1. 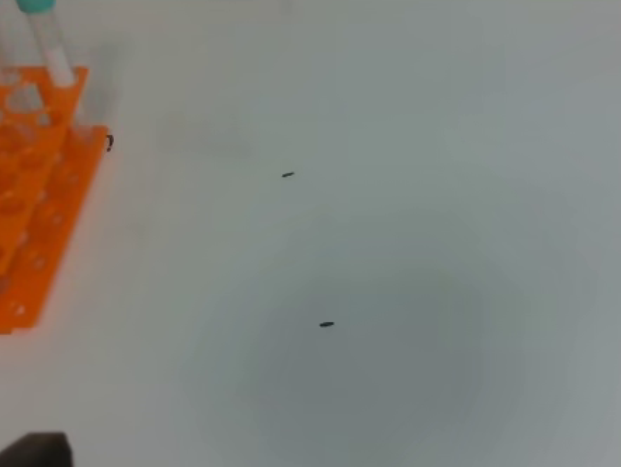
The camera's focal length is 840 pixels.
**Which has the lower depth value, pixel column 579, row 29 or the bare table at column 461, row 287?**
Going with the bare table at column 461, row 287.

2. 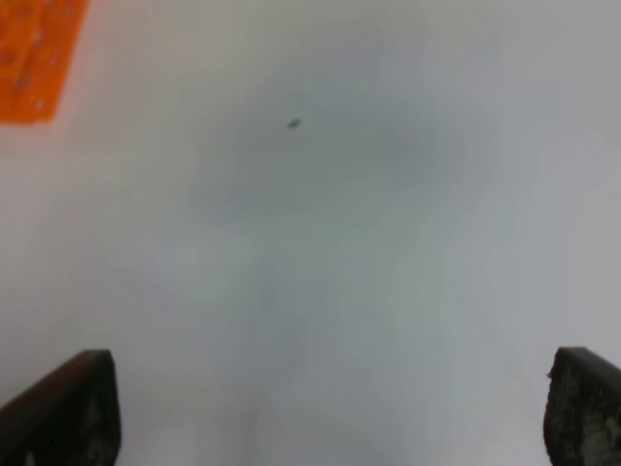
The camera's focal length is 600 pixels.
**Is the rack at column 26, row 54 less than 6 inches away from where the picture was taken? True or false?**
False.

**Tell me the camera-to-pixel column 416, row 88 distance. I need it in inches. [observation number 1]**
The camera is 23.4 inches from pixel column 416, row 88.

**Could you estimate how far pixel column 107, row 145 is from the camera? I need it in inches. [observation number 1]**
Around 22.8 inches.

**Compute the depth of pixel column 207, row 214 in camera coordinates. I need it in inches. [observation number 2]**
That's 14.8 inches.

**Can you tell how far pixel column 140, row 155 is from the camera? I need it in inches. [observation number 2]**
It's roughly 15.6 inches from the lens.

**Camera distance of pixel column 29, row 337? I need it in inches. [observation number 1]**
Roughly 18.5 inches.

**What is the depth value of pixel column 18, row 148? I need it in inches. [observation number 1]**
About 19.7 inches.

